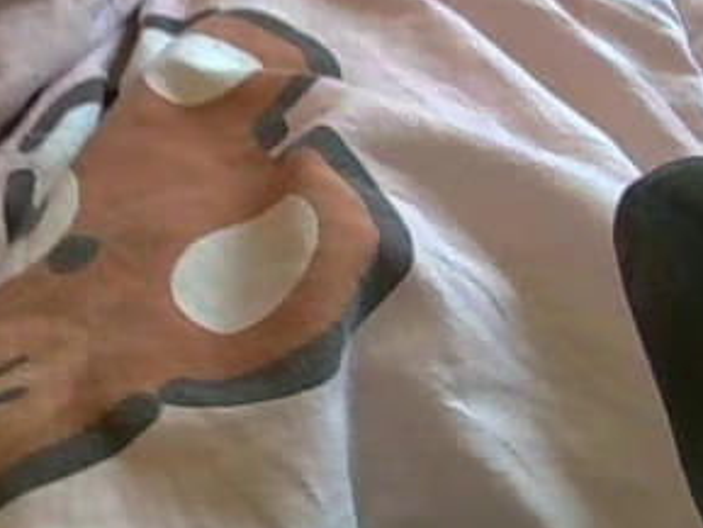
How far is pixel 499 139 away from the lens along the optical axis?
296 mm

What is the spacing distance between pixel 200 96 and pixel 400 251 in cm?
10.5

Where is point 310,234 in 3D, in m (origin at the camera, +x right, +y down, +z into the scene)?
(-0.012, -0.008, 0.265)

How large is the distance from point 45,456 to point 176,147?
117mm

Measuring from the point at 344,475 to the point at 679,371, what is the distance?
15.6cm

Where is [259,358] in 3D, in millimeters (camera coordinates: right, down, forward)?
(-23, 23, 244)

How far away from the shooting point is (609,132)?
0.351 meters

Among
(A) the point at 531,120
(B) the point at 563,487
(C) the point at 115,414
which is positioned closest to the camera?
(C) the point at 115,414

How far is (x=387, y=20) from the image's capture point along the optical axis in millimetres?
372

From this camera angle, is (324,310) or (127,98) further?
(127,98)

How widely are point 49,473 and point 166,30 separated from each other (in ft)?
0.743

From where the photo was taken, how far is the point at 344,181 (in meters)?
0.276

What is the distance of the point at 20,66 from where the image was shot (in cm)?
36.3

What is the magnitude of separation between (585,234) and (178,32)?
0.202 meters

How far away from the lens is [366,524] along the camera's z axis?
25.8cm

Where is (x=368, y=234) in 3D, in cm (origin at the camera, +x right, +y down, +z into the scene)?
(0.4, -0.8, 26.2)

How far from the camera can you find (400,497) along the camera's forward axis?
0.259m

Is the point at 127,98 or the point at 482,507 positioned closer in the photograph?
the point at 482,507

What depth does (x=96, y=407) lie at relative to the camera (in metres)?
0.240

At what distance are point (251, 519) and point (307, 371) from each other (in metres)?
0.036

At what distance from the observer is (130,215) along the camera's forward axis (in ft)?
0.957

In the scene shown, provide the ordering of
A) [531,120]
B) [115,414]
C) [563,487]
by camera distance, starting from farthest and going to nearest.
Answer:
[531,120] > [563,487] > [115,414]

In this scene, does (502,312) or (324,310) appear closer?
(324,310)
